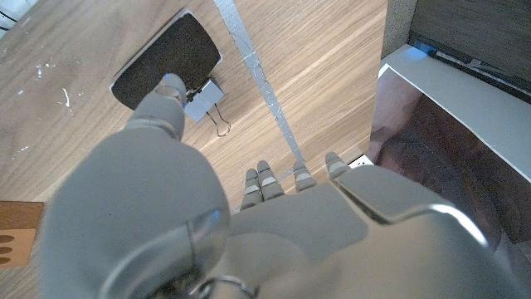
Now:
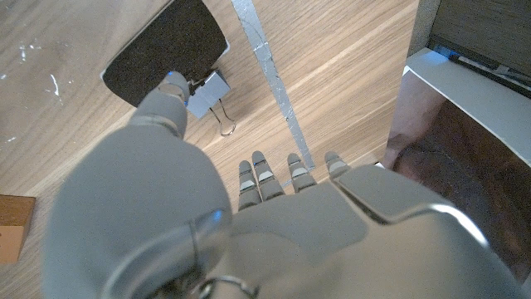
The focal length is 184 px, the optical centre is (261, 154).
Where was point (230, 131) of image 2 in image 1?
[225, 132]
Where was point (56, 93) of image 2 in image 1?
[67, 104]
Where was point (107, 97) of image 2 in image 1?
[113, 106]
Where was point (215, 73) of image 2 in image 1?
[210, 81]
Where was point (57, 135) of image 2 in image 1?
[66, 143]
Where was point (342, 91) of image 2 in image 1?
[325, 91]
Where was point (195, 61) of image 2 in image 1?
[192, 71]
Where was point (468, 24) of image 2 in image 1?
[443, 21]
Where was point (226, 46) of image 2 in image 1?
[220, 57]
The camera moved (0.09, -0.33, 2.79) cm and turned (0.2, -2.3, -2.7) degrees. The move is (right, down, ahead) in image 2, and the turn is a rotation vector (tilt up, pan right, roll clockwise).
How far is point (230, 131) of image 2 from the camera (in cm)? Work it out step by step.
Same point in image 1: (225, 132)
Lens distortion: small
Without the rotation = (225, 132) rotated by (-0.2, 2.3, 2.7) degrees = (234, 131)
Shift in x = 234 - 230 = 4 px, too small to triangulate
Estimated depth ≈ 29.2 cm
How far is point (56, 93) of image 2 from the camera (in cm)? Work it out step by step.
Same point in image 1: (67, 104)
Lens distortion: small
Without the rotation = (67, 104) rotated by (-0.2, 2.3, 2.7) degrees = (85, 98)
Shift in x = 85 - 56 = 29 px
Pixels from centre = 85 - 261 = -176 px
Depth = (focal length * move right - pixels from centre * move ahead) / shift = (184 * 0.09 - (-176) * 2.79) / 29 = (16.56 - (-491.04)) / 29 = 507.6 / 29 = 17.5 cm
